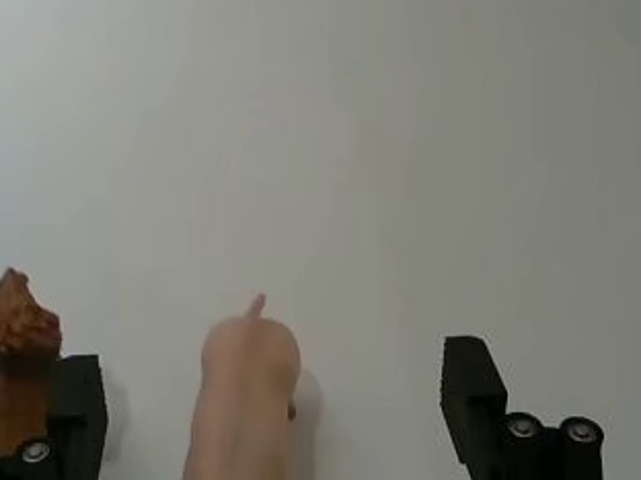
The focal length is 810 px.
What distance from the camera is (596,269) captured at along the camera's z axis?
1.059 feet

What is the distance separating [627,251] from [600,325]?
0.04 m

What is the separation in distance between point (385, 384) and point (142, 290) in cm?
9.8

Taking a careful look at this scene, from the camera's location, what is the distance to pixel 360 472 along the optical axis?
10.74 inches

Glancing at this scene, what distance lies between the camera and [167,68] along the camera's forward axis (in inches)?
15.41

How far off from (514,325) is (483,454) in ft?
0.50

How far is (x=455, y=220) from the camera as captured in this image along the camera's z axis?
337mm

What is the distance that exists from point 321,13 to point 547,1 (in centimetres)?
11.9

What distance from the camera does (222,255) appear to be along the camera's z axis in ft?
1.06

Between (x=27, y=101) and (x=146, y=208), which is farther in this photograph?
(x=27, y=101)

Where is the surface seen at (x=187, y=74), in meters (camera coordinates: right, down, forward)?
(-0.065, -0.081, 0.388)

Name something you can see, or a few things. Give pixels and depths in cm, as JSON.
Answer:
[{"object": "pink doll", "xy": [241, 429], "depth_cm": 23.5}, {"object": "white worktop", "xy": [520, 83], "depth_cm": 38.8}]

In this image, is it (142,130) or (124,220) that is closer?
(124,220)

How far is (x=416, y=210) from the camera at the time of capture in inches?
13.40

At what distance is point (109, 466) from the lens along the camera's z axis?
270 mm

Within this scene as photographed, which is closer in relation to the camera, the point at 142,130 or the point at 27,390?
the point at 27,390

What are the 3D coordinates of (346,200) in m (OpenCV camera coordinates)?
(0.010, -0.017, 0.343)

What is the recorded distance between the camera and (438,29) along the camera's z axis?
41.3 cm
